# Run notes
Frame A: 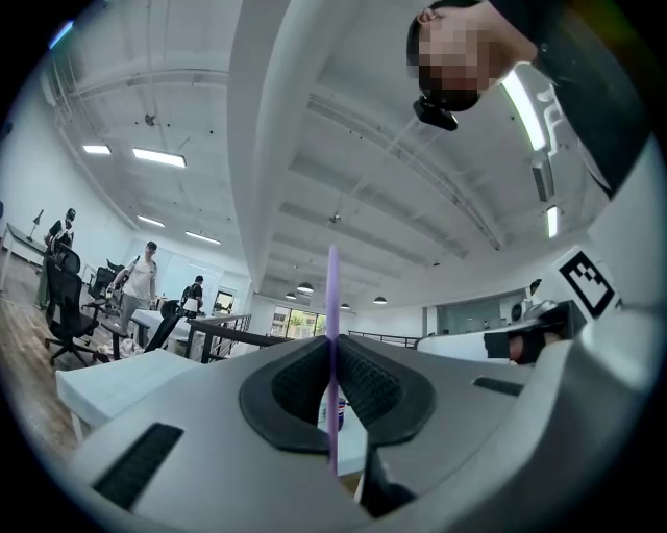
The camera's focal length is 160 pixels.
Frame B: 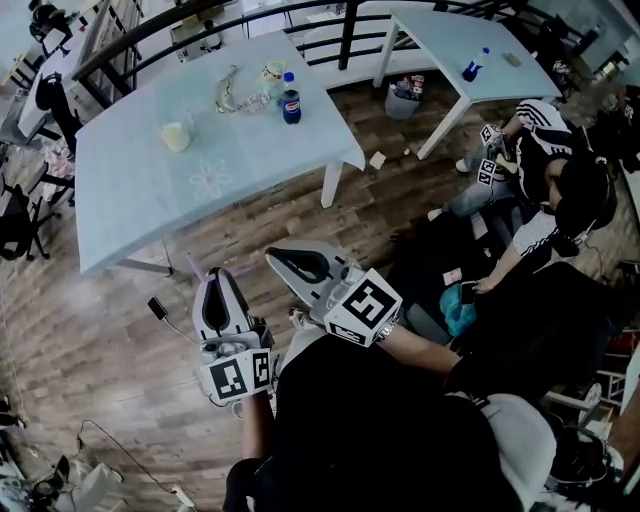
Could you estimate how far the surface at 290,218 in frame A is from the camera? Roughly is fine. ~4.1 m
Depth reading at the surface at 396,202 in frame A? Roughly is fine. ~3.0 m
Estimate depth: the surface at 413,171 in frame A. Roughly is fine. ~2.0 m
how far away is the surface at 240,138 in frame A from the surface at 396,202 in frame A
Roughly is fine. ~3.0 m
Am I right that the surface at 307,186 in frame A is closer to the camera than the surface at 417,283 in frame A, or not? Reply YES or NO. YES
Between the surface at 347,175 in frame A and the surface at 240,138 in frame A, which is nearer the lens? The surface at 240,138 in frame A
